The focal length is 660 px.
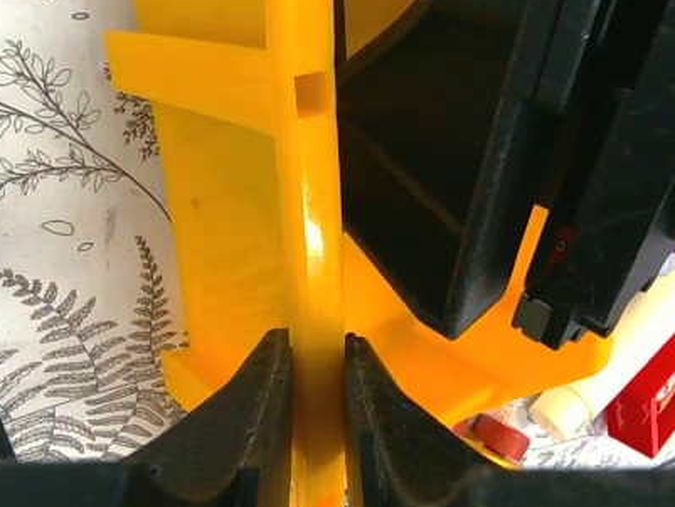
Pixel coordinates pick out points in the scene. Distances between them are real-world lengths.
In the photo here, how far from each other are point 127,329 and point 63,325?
1.9 centimetres

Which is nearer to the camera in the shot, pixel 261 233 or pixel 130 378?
pixel 261 233

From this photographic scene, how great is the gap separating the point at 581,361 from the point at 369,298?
73 millimetres

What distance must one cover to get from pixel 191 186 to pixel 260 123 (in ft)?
0.18

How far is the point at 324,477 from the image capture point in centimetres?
13.9

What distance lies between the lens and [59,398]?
18.9 centimetres

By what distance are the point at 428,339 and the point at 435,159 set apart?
0.423 ft

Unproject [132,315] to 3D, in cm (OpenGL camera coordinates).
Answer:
(-6.1, -1.9, -19.5)

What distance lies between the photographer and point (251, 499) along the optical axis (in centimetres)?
6.3

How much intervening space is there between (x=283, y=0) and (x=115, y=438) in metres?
0.16

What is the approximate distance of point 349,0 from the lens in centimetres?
18.5

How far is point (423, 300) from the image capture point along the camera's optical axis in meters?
0.14

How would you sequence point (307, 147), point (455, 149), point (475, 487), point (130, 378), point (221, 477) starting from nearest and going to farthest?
point (475, 487)
point (221, 477)
point (307, 147)
point (455, 149)
point (130, 378)

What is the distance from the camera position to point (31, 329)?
177mm

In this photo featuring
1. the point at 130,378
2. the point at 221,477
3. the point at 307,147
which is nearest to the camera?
the point at 221,477

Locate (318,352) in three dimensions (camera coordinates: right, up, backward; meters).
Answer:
(-0.004, -0.019, -0.126)

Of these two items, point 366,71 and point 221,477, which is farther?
point 366,71

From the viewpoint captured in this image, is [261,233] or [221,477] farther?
[261,233]

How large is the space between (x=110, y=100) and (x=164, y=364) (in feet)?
0.27

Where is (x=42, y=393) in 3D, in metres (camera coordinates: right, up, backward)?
(-0.084, -0.040, -0.185)

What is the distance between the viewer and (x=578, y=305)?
0.375 ft

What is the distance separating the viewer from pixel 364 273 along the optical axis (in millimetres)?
230

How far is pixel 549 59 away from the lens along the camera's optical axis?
0.307 feet
